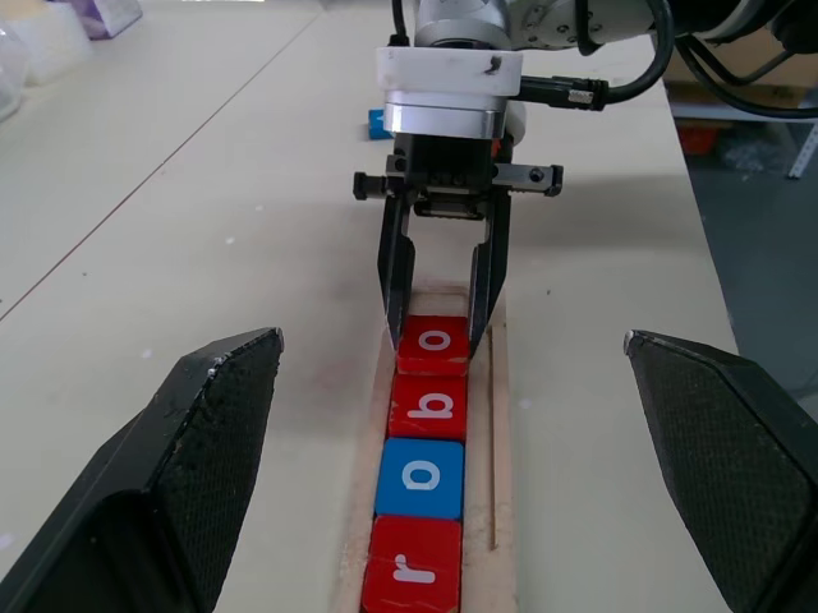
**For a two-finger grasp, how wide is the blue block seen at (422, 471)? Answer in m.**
0.031 m.

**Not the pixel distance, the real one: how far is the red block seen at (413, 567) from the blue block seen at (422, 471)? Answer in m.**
0.035 m.

